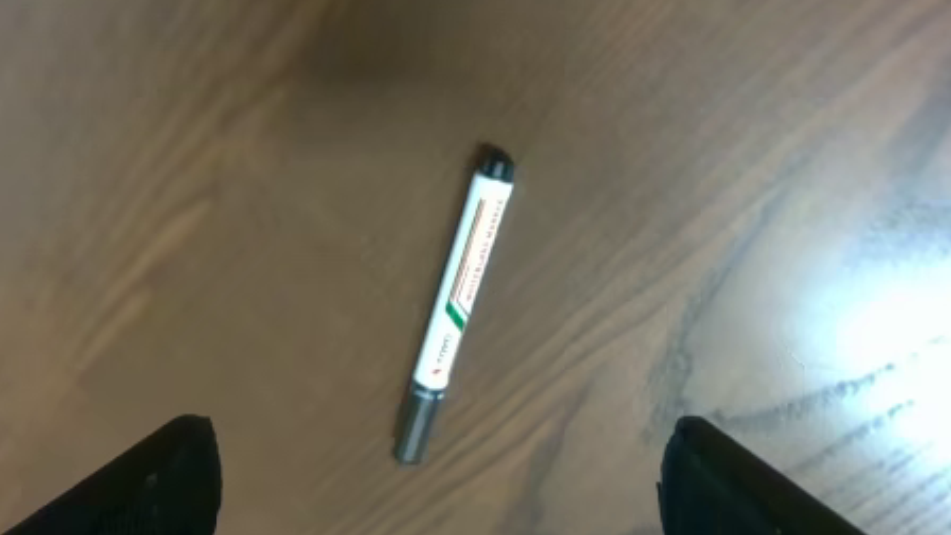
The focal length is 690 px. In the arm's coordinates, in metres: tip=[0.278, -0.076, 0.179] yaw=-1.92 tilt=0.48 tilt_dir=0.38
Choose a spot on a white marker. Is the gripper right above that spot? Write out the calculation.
White marker: pixel (493, 185)
Where the gripper would land: (587, 247)
Gap right in the image ≈ -0.035 m
Gap up in the image ≈ 0.023 m
Image right, in the arm's axes = (cos(yaw), sin(yaw)) = (cos(-1.92), sin(-1.92)) = (-0.342, -0.940)
Image up, in the arm's axes = (-sin(yaw), cos(yaw)) = (0.940, -0.342)
Move = gap right · image right + gap up · image up = -0.035 · (-0.342, -0.940) + 0.023 · (0.940, -0.342) = (0.034, 0.025) m
New position = tip + move = (0.278, -0.076) + (0.034, 0.025) = (0.312, -0.051) m
Distance to move = √(0.034² + 0.025²) = 0.042 m
Lined up (within 0.02 m)? 0.042 ≥ 0.02, so no
